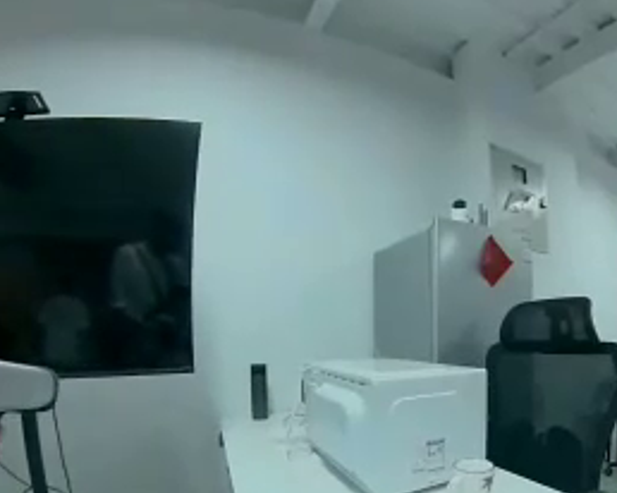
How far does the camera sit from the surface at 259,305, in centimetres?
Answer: approx. 156.9 centimetres
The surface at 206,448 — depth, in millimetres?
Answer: approx. 1364 millimetres
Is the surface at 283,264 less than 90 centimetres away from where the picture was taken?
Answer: no
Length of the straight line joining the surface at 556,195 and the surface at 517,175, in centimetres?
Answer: approx. 37.3 centimetres
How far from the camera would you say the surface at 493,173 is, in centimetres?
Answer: approx. 182.9 centimetres
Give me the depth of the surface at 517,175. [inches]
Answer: approx. 74.5 inches
